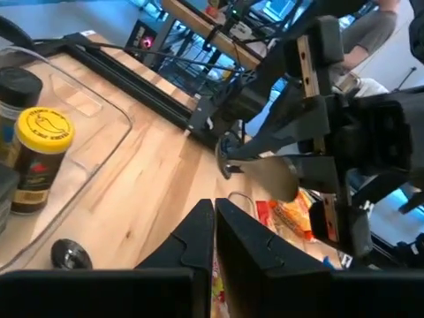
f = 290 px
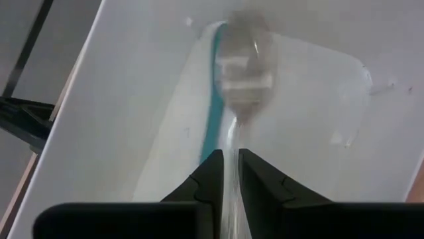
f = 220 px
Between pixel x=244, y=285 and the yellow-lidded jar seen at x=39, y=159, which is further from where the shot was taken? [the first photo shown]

The yellow-lidded jar seen at x=39, y=159

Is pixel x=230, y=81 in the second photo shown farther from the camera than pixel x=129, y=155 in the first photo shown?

Nope

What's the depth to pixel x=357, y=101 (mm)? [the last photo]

Roughly 135 mm

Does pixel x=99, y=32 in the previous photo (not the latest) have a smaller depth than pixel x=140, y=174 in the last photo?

Nope

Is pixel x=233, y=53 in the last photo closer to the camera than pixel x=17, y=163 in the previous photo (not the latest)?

Yep

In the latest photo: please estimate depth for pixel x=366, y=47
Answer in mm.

Roughly 137 mm

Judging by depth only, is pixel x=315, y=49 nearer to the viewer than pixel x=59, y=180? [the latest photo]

Nope

